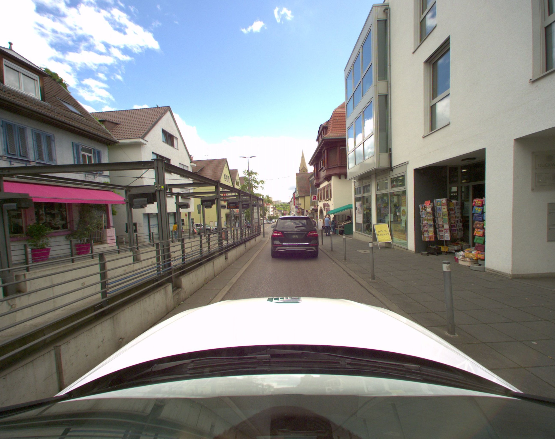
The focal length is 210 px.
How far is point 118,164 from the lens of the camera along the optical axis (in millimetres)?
3686

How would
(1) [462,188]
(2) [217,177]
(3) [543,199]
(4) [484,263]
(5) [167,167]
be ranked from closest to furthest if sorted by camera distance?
(5) [167,167] → (3) [543,199] → (4) [484,263] → (1) [462,188] → (2) [217,177]

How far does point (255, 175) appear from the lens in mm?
23885

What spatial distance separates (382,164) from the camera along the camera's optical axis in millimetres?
9208

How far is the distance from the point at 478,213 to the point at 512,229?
950 mm

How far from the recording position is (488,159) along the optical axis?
192 inches

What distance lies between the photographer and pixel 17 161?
30.9 ft

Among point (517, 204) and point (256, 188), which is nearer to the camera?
point (517, 204)

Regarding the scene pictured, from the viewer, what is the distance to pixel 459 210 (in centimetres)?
730

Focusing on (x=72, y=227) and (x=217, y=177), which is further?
(x=217, y=177)

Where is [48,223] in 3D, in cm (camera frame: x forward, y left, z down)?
(1165, 1304, 29)

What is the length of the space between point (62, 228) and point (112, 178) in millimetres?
7162

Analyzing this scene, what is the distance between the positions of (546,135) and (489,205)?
5.26 ft

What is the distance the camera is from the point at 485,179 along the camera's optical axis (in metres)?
4.93

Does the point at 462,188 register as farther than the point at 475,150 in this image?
Yes

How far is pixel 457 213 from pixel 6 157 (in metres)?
18.4

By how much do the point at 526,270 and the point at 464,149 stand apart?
309 centimetres

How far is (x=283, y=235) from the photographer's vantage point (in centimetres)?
785

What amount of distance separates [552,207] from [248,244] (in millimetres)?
9706

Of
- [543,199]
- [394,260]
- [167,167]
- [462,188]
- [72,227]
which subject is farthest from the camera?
[72,227]

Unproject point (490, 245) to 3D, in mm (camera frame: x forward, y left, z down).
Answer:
(4917, -4944, 626)

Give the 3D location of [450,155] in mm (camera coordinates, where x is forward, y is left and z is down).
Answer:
(5905, -4820, -1767)

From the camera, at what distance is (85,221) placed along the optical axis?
39.1 feet
